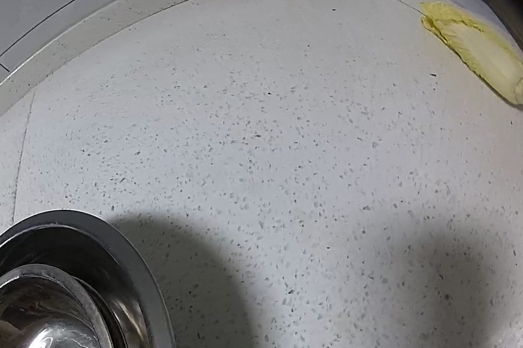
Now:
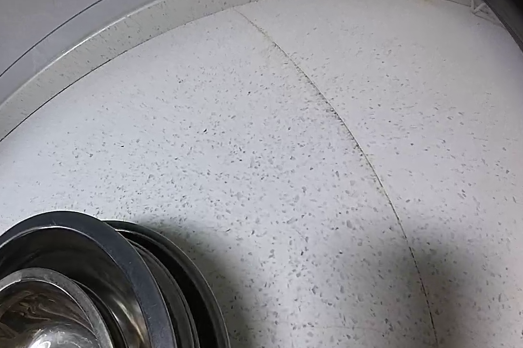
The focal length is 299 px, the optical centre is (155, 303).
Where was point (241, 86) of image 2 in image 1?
out of view
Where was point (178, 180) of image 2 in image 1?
out of view
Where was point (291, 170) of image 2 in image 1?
out of view
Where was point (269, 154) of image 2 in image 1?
out of view
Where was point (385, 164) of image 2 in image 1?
[24, 213]
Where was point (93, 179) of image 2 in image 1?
out of view
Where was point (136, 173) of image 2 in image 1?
out of view
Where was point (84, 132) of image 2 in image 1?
out of view
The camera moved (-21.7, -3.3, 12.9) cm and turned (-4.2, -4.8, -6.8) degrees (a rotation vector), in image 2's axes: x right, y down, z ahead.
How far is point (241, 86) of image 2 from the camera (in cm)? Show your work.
In image 1: out of view, so can't triangulate
Estimated depth ≈ 17.8 cm
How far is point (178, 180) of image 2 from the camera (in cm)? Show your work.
In image 1: out of view, so can't triangulate
Estimated depth ≈ 18.4 cm
